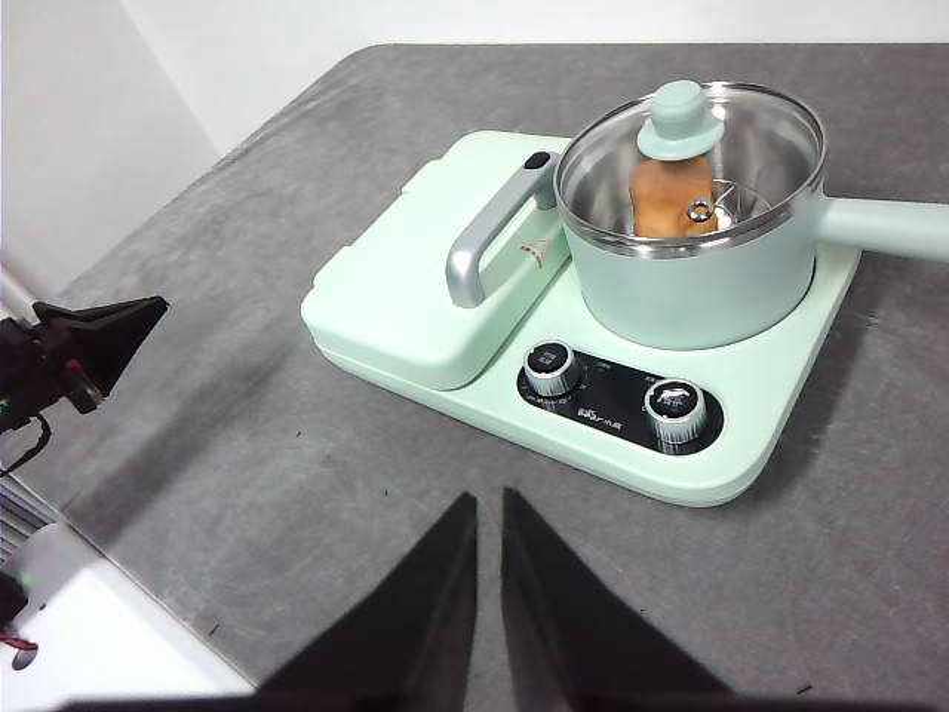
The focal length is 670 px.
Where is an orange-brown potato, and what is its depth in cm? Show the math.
Position in the image: (663, 186)
Endpoints: (632, 200), (711, 193)
Apparent span = sqrt((711 - 632)**2 + (200 - 193)**2) = 79 px
True span ~ 4.6 cm
Depth = focal length * true span / apparent span = 670 * 4.6 / 79 = 39.0 cm
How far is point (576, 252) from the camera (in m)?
0.431
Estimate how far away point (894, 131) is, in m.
0.585
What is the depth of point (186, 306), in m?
0.725
